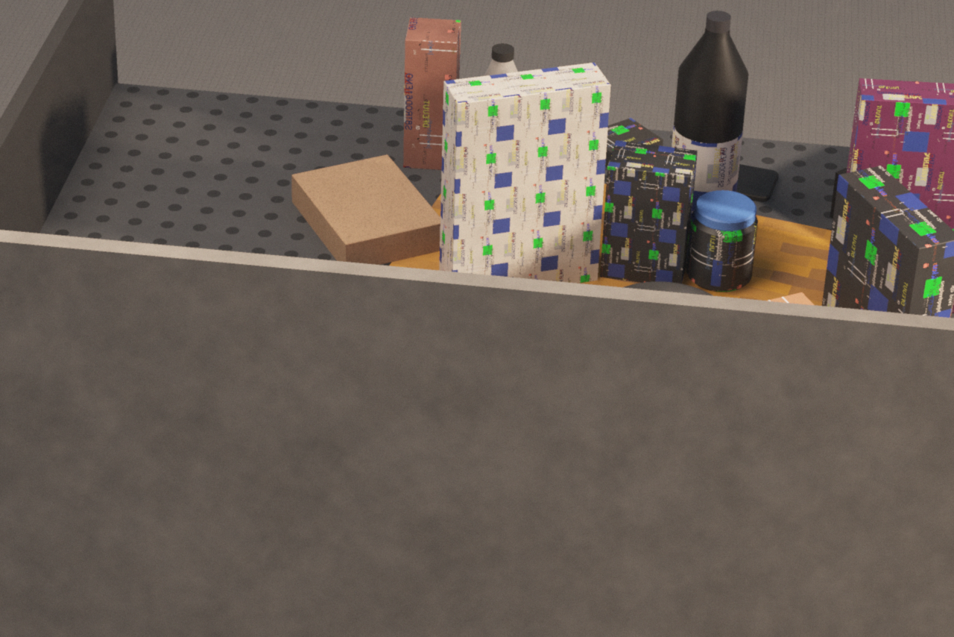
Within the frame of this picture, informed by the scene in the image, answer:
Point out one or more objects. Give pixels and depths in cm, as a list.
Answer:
- box (367,212): 314.3 cm

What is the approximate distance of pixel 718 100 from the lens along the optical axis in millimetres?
3053

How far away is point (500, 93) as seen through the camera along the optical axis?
9.577ft

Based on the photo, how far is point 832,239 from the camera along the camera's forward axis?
294.9 cm

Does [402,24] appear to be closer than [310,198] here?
No

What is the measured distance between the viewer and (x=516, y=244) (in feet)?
9.956

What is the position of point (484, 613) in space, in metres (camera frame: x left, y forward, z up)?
(-0.007, 2.491, -0.298)

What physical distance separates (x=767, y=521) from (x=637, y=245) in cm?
75.4

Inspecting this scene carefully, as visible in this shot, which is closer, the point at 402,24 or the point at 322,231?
the point at 322,231

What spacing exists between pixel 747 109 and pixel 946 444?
2517 mm

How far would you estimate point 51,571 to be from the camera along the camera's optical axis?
2.532 meters

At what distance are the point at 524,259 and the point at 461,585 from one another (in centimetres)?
67.5

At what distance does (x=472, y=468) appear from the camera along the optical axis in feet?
7.839

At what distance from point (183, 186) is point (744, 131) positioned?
5.570 feet

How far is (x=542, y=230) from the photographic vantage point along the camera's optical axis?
119.51 inches

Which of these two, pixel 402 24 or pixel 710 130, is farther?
pixel 402 24

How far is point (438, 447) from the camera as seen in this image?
2.380 meters

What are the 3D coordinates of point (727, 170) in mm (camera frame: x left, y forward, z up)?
(-317, 3119, 188)
